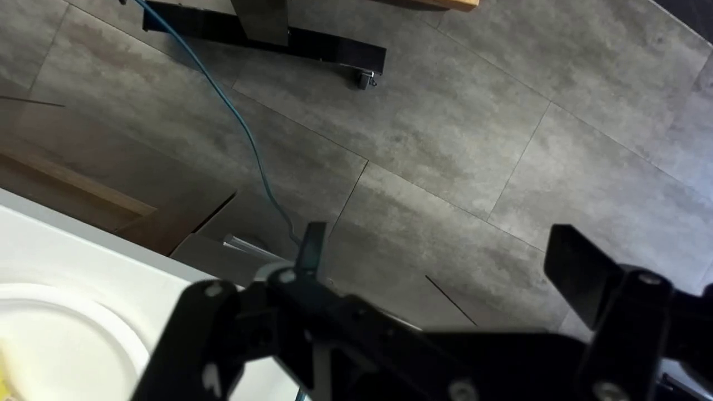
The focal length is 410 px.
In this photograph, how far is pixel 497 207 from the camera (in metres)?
1.540

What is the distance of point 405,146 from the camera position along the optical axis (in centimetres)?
145.5

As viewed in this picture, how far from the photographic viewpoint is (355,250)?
125.1cm

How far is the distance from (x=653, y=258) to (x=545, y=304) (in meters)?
0.498

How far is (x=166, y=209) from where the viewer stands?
0.695 meters

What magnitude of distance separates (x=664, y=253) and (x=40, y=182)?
2039 millimetres

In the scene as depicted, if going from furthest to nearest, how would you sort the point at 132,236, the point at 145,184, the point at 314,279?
the point at 145,184, the point at 132,236, the point at 314,279

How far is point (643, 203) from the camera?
1635 millimetres

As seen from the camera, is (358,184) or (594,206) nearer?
(358,184)

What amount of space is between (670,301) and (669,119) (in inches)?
75.19

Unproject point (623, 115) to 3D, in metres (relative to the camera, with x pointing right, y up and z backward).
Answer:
(1.015, 0.332, -1.568)

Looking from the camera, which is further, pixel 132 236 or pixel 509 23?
pixel 509 23

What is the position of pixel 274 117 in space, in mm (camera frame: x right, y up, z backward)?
(-282, 286, -1376)

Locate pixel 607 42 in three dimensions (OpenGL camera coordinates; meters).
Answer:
(0.924, 0.593, -1.520)

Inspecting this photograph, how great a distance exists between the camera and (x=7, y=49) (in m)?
1.231

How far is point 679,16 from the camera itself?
1.565 meters

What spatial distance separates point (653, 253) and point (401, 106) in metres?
1.208

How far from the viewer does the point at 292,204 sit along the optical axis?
4.664ft

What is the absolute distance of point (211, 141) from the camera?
1355mm

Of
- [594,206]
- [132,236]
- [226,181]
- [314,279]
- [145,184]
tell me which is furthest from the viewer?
[594,206]

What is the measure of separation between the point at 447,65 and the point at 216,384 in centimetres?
148.9

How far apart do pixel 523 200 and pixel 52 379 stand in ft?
4.893
